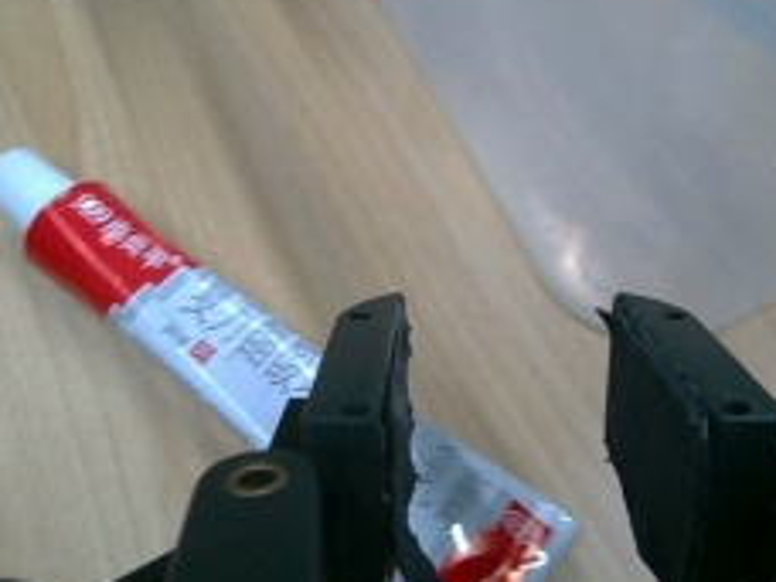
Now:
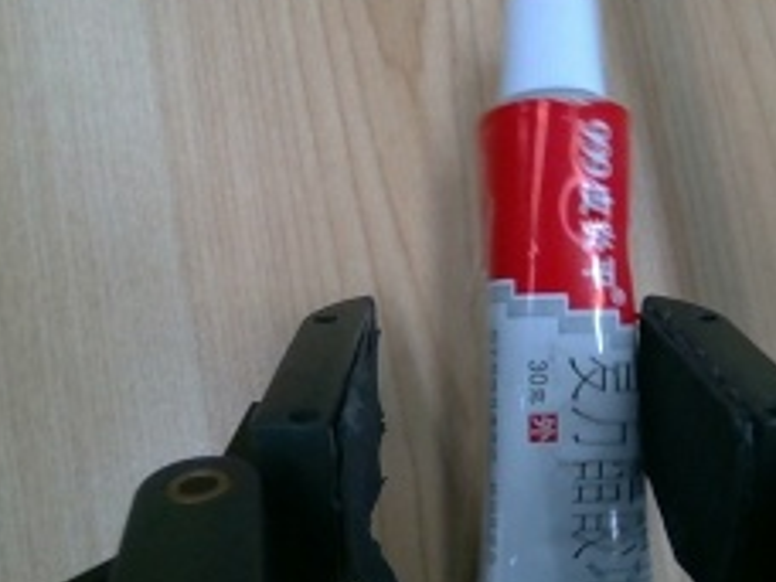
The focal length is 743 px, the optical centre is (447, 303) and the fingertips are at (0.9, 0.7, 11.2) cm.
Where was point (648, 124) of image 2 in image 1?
[244, 166]
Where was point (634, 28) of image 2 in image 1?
[225, 112]
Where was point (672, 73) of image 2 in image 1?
[257, 133]
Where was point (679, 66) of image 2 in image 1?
[260, 128]
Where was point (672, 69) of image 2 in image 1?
[256, 131]
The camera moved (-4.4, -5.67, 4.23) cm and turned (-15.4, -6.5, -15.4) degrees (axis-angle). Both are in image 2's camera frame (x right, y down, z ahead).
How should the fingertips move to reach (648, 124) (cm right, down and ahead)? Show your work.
In image 1: (244, 166)
Lens distortion: small
Corrected for the turn = (244, 166) rotated by (15.4, 6.5, 15.4) degrees = (391, -92)
Parallax in x = 391 − 648 = -257 px
Pixels from centre = 391 − 447 = -56 px
Depth = (focal length × move right − pixels from centre × move ahead) ÷ parallax = (743 × (-4.4) − (-56) × 4.23) ÷ (-257) = (-3269.2 − (-236.88)) ÷ (-257) = -3032.32 ÷ (-257) = 11.8 cm
Right of the camera = (x − centre x) × depth ÷ focal length = (648 − 447) × 11.8 ÷ 743 = 3.2 cm
Down from the camera = (y − centre y) × depth ÷ focal length = (124 − 303) × 11.8 ÷ 743 = -2.8 cm
Offset = (right, down, depth) − fingertips = (3.2, -2.8, 11.8) − (0.9, 0.7, 11.2) = (2.3, -3.5, 0.6) cm
Between the fingers? no
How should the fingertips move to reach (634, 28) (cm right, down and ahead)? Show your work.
In image 1: (225, 112)
Lens distortion: small
Corrected for the turn = (225, 112) rotated by (15.4, 6.5, 15.4) degrees = (384, -161)
Parallax in x = 384 − 634 = -250 px
Pixels from centre = 384 − 447 = -63 px
Depth = (focal length × move right − pixels from centre × move ahead) ÷ parallax = (743 × (-4.4) − (-63) × 4.23) ÷ (-250) = (-3269.2 − (-266.49)) ÷ (-250) = -3002.71 ÷ (-250) = 12.0 cm
Right of the camera = (x − centre x) × depth ÷ focal length = (634 − 447) × 12.0 ÷ 743 = 3.0 cm
Down from the camera = (y − centre y) × depth ÷ focal length = (28 − 303) × 12.0 ÷ 743 = -4.4 cm
Offset = (right, down, depth) − fingertips = (3.0, -4.4, 12.0) − (0.9, 0.7, 11.2) = (2.1, -5.1, 0.8) cm
Between the fingers? no
